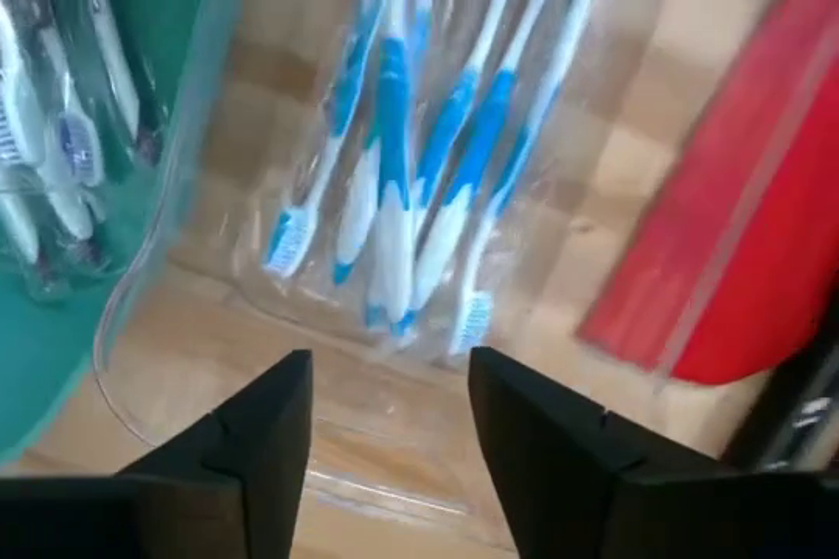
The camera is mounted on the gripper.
Looking down the gripper's axis, how far ahead of the tips is the red lid near 731,233? Use a full sentence.
Ignoring sideways offset, the red lid near 731,233 is ahead of the fingertips along the gripper's pointing direction by 121 mm.

How far across, left or right, is the red lid near 731,233 from the jaws? Use a full sentence.
To be in line with the red lid near 731,233, the fingertips should slide 159 mm to the right.

